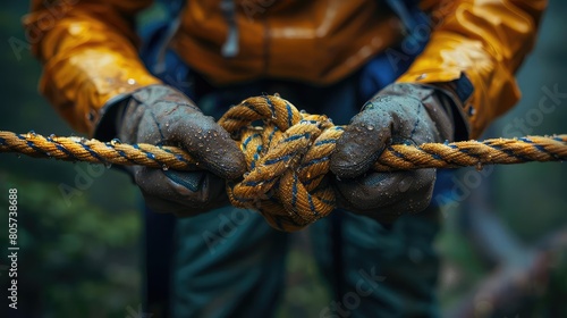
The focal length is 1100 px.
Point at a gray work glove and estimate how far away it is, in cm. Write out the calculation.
Location: (383, 132)
Edge pixels: (356, 212), (425, 85)
Apparent size = sqrt((425 - 356)^2 + (212 - 85)^2) = 145 px
Real size: about 12.9 cm
Depth = focal length * real size / apparent size = 1100 * 12.9 / 145 = 97.9 cm
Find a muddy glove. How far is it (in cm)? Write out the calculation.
Location: (187, 134)
Edge pixels: (136, 91), (219, 206)
Apparent size = sqrt((219 - 136)^2 + (206 - 91)^2) = 142 px
Real size: about 12.9 cm
Depth = focal length * real size / apparent size = 1100 * 12.9 / 142 = 99.9 cm
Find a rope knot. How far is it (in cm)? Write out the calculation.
Location: (282, 161)
Edge pixels: (261, 97), (304, 225)
Apparent size = sqrt((304 - 261)^2 + (225 - 97)^2) = 135 px
Real size: about 12.1 cm
Depth = focal length * real size / apparent size = 1100 * 12.1 / 135 = 98.6 cm
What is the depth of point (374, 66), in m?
1.243
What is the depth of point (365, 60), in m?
1.242
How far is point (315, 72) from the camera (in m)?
1.213
